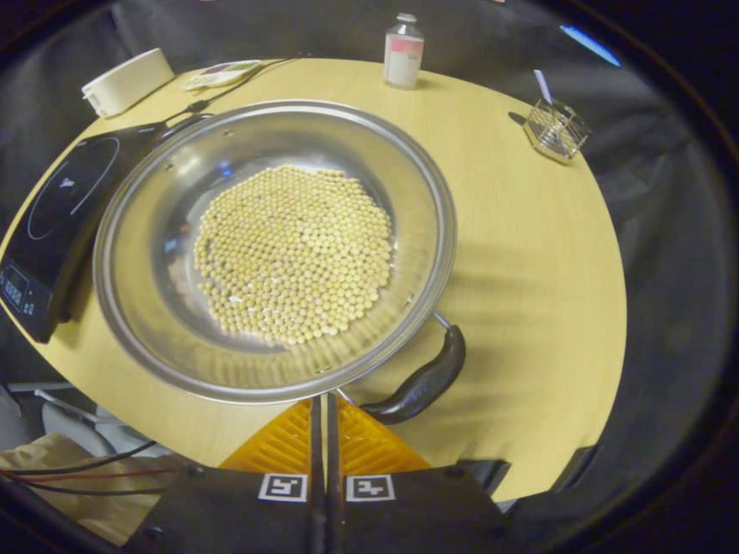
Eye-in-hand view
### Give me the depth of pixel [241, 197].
Close to 23.4 cm.

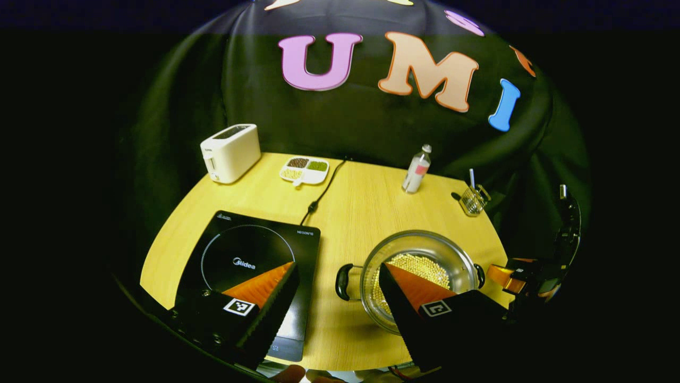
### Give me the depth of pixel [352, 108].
Close to 53.0 cm.

